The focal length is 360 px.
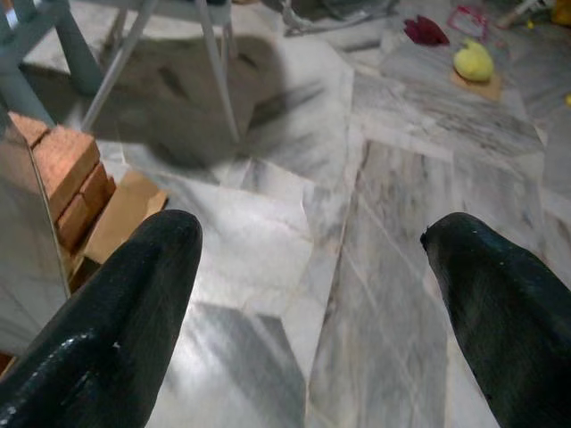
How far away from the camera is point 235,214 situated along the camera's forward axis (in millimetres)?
938

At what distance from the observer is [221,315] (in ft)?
2.641

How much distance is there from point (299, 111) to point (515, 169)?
2.515 feet

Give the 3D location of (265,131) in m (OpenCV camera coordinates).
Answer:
(-0.064, -0.243, 1.104)

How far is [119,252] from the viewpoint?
7.3 cm

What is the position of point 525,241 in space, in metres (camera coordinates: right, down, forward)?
(0.718, 0.090, 1.081)

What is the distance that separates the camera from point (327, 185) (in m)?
1.044

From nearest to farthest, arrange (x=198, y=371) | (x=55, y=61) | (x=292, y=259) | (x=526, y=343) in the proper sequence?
(x=526, y=343) < (x=198, y=371) < (x=292, y=259) < (x=55, y=61)

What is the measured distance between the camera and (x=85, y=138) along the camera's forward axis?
0.745 meters

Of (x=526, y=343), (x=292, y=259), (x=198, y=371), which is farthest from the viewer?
(x=292, y=259)

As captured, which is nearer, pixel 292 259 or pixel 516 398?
pixel 516 398

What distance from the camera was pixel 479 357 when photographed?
77 mm

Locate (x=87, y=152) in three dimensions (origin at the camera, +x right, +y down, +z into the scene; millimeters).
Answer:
(-406, -119, 736)

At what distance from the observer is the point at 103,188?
825 mm

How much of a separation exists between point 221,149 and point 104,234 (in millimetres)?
403

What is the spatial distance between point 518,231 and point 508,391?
1223 millimetres

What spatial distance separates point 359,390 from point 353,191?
52.1cm

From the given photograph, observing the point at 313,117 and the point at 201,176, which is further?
the point at 313,117

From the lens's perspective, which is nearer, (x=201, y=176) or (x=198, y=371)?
(x=198, y=371)

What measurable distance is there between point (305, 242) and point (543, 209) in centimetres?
82.2

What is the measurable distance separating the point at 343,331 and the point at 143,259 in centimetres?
82.9

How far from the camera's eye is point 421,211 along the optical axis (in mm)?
1060

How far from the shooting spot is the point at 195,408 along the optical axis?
0.705m
